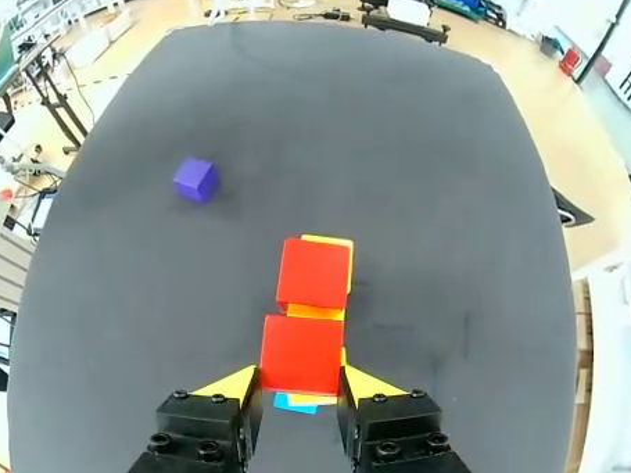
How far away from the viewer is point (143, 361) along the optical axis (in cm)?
20.7

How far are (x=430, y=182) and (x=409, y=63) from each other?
25.8 cm

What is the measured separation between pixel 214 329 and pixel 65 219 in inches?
9.57

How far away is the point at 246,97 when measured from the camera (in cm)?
34.5

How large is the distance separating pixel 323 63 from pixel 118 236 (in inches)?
14.32

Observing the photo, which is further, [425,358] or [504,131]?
[504,131]

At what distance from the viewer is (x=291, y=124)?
326 mm

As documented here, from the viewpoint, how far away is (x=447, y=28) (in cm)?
164.9

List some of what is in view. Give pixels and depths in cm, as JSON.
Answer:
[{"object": "red cube", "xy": [303, 354], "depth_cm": 10.4}]

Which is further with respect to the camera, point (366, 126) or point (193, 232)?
point (366, 126)

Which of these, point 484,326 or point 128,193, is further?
point 128,193

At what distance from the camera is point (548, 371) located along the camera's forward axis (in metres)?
0.217

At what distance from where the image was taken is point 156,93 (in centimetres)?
35.2

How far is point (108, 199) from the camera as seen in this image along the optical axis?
0.897 feet

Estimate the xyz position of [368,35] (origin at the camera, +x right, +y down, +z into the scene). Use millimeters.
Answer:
(98, -377, 446)

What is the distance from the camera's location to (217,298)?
0.776 ft

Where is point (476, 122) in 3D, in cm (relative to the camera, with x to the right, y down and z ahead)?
(23.3, -17.1, 35.9)

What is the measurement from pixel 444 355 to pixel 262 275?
0.577 ft
